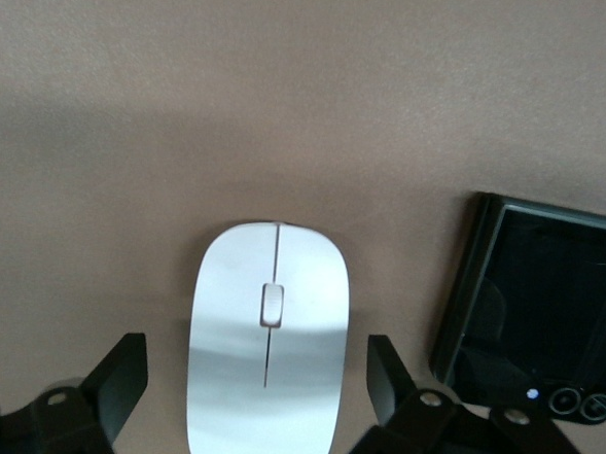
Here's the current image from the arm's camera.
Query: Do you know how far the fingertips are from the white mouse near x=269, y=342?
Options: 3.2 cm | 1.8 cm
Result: 3.2 cm
